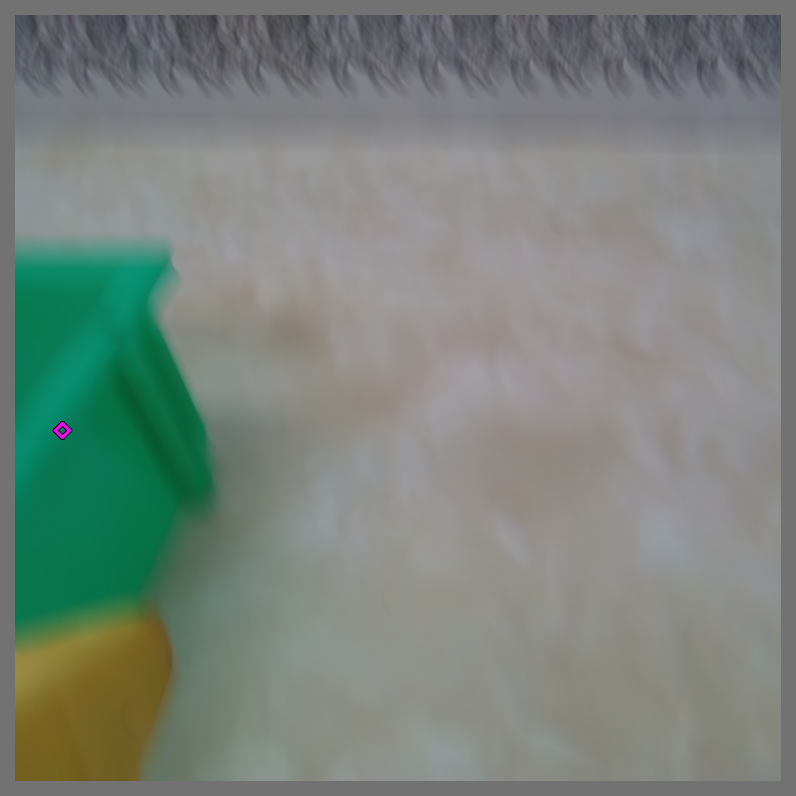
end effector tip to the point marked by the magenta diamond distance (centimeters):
11
